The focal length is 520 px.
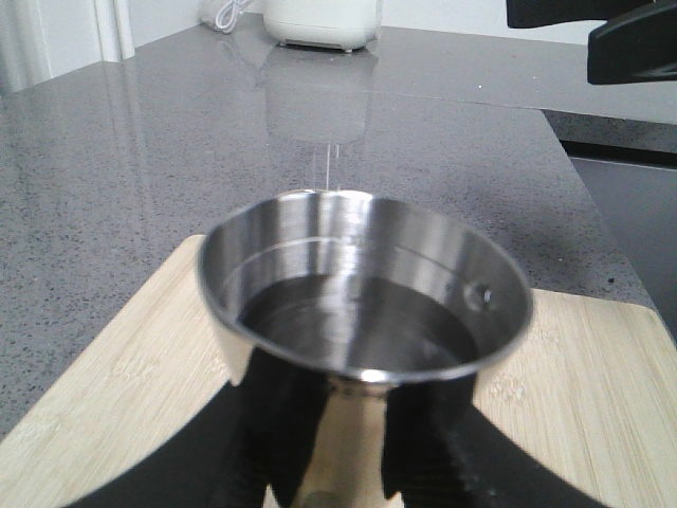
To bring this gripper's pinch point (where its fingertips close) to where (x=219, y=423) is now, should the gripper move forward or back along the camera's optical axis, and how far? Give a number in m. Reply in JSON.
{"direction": "back", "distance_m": 0.037}

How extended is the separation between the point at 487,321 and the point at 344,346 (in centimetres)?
2.8

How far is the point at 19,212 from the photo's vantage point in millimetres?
377

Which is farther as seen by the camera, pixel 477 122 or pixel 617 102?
pixel 617 102

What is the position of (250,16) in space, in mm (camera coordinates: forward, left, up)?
(1203, 204, 496)

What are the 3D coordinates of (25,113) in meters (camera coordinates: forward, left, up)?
(0.552, 0.328, 0.125)

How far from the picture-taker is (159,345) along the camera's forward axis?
0.796 feet

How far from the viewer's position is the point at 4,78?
614mm

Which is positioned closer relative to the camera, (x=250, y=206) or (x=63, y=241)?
(x=250, y=206)

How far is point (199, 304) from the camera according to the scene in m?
0.270

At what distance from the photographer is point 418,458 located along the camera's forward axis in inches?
3.00

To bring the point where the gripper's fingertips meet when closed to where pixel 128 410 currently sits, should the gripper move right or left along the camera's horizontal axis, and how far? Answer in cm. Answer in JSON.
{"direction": "left", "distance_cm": 8.4}

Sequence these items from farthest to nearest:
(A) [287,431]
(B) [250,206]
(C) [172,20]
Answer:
1. (C) [172,20]
2. (B) [250,206]
3. (A) [287,431]

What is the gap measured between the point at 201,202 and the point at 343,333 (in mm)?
330

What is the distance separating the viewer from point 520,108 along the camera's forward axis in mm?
706

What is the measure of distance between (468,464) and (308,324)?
1.49 inches

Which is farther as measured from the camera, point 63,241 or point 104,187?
point 104,187

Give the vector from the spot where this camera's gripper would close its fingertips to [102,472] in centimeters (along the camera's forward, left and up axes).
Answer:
(7.0, 8.4, -5.2)

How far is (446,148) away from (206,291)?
51.0 centimetres

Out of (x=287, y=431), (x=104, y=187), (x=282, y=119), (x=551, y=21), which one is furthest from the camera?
(x=282, y=119)

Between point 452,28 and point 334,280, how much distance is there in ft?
4.042

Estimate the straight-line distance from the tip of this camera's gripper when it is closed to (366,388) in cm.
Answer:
6.2

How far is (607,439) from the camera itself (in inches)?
8.40

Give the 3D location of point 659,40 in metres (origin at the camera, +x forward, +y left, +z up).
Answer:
(0.201, -0.123, 0.073)

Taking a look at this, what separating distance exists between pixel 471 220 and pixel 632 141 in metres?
0.436

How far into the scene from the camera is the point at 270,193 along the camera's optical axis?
16.99 inches

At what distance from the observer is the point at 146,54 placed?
817 mm
